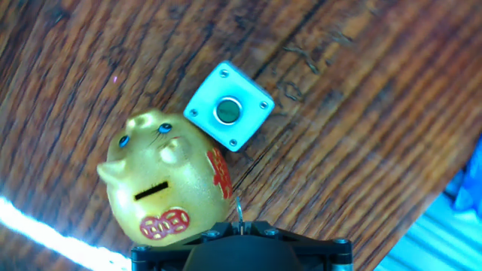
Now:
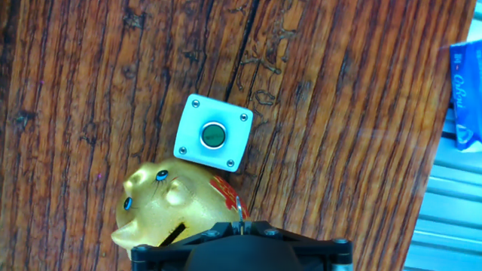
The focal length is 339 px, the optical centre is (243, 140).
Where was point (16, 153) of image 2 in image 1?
[39, 46]
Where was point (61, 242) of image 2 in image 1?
[50, 147]
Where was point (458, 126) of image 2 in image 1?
[461, 190]
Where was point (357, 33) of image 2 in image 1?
[409, 67]
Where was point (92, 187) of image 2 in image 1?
[97, 108]
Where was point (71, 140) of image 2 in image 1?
[94, 55]
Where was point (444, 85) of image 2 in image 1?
[467, 148]
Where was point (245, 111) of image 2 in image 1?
[268, 99]
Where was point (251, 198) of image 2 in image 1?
[239, 178]
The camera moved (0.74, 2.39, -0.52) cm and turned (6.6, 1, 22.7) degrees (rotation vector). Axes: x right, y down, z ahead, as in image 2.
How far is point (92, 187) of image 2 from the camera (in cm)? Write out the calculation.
Same point in image 1: (97, 108)
Lens distortion: small
Corrected for the turn = (97, 108) rotated by (-6.6, -1, -22.7) degrees = (96, 207)
Disparity in y = 207 - 187 = 20 px
Pixels from centre = 207 - 140 = 67 px
Depth = (focal length × move down - pixels from centre × move ahead) / disparity = (339 × 2.39 - 67 × (-0.52)) / 20 = (810.21 - (-34.84)) / 20 = 845.05 / 20 = 42.3 cm
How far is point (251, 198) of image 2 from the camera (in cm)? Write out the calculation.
Same point in image 1: (239, 178)
Lens distortion: small
Corrected for the turn = (239, 178) rotated by (-6.6, -1, -22.7) degrees = (256, 217)
Disparity in y = 217 - 198 = 19 px
Pixels from centre = 217 - 140 = 77 px
Depth = (focal length × move down - pixels from centre × move ahead) / disparity = (339 × 2.39 - 77 × (-0.52)) / 19 = (810.21 - (-40.04)) / 19 = 850.25 / 19 = 44.8 cm
